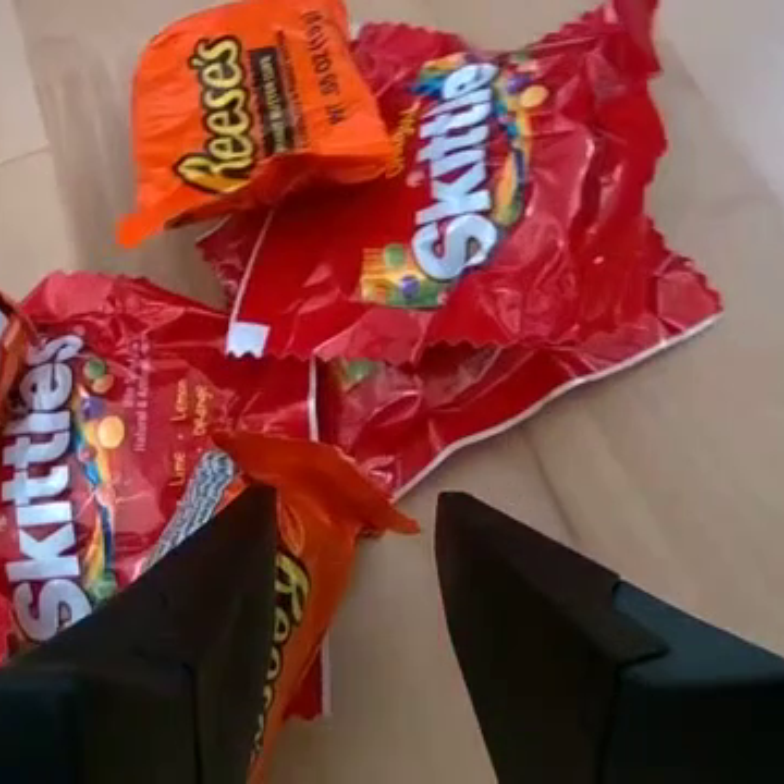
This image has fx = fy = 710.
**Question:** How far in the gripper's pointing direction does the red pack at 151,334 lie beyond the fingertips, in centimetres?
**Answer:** 2.8 cm

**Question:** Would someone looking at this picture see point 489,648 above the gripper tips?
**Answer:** no

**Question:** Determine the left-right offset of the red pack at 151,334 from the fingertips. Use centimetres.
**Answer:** 3.8 cm left

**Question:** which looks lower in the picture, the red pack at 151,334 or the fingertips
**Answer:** the fingertips

